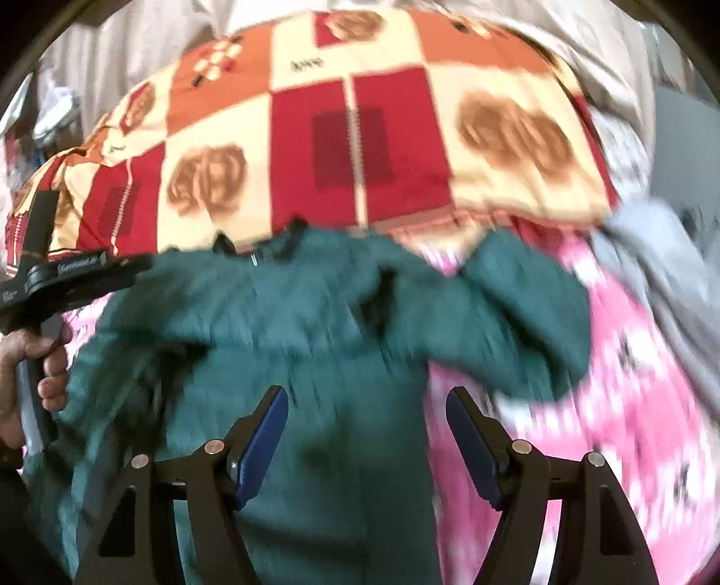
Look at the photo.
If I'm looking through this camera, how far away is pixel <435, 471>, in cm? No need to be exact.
17 centimeters
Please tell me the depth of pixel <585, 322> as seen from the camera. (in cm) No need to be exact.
20 centimeters
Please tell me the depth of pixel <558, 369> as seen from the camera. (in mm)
199 millimeters
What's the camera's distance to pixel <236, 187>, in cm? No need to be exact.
38 centimeters
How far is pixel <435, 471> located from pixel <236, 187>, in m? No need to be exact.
0.47 meters
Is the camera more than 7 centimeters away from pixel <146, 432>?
yep
